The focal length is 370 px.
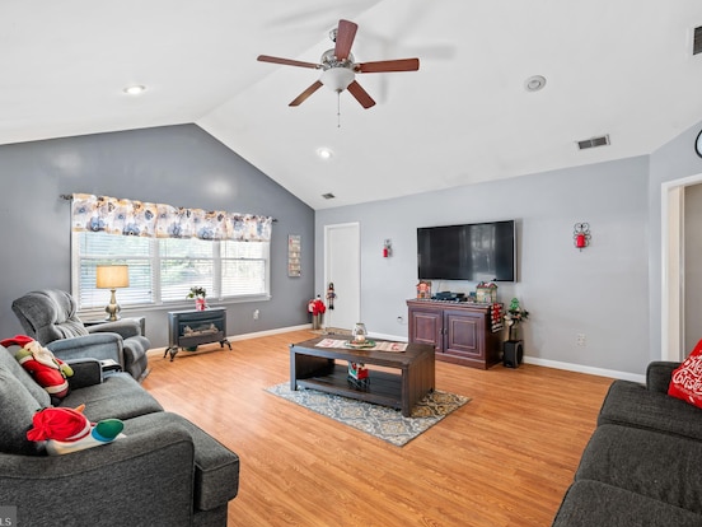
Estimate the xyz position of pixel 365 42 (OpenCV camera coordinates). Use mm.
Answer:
(123, -1949, 3307)

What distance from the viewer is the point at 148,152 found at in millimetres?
4927

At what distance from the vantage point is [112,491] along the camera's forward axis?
1188mm

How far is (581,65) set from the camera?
10.3 feet

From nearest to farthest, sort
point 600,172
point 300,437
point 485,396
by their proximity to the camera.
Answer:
point 300,437 → point 485,396 → point 600,172

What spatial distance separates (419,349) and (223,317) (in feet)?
10.2

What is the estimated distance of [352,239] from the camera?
6.78 meters

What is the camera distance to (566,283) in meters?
4.48

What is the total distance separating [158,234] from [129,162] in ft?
3.26

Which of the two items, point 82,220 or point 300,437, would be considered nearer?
point 300,437

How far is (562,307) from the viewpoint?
452 cm

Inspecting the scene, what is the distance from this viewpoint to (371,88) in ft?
12.6

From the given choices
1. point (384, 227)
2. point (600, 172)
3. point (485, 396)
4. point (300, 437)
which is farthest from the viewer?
point (384, 227)

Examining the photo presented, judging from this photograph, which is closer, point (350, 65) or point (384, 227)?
point (350, 65)

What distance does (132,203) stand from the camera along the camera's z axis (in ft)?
15.5

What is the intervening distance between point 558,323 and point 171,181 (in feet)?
17.7

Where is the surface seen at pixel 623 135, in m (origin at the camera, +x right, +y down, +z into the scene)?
(2.69, -1.26, 3.82)

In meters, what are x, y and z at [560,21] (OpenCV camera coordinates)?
(1.53, -1.78, 2.81)

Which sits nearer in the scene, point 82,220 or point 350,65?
point 350,65

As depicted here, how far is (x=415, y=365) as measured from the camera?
3.13 meters

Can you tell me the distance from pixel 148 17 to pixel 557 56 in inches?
118

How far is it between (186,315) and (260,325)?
159cm

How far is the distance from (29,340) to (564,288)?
5010 millimetres
